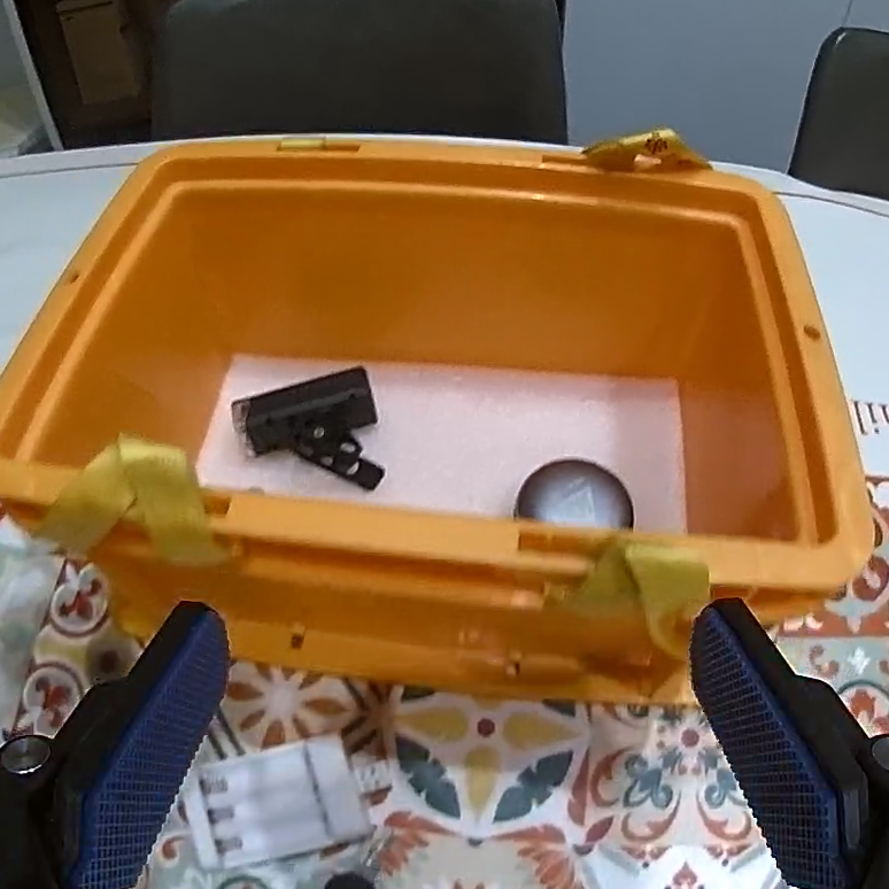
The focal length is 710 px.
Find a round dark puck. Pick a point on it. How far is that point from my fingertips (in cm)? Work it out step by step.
Where the fingertips would meet: pixel (463, 619), depth ≈ 12.9 cm
Round dark puck: pixel (576, 497), depth ≈ 31.4 cm
Ahead = object depth - fingertip depth = 31.4 - 12.9 = 18.5 cm
Right of the fingertips ≈ 5.2 cm
Down from the fingertips ≈ -0.4 cm
Straight-line distance = sqrt(ahead^2 + right^2 + down^2) = sqrt(18.5^2 + 5.2^2 + (-0.4)^2) = 19.2 cm
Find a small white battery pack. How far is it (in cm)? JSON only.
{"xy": [283, 805], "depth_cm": 26.3}
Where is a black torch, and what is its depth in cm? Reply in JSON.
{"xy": [311, 420], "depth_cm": 34.5}
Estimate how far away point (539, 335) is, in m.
0.365
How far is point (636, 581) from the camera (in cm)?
17.2
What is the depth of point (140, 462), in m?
0.183
